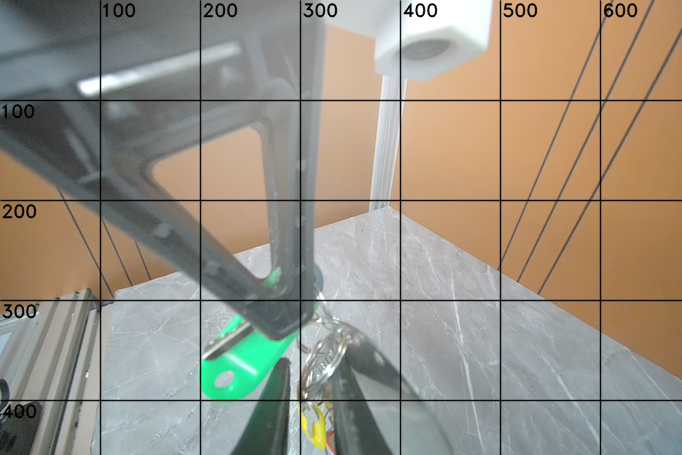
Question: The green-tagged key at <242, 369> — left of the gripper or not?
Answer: yes

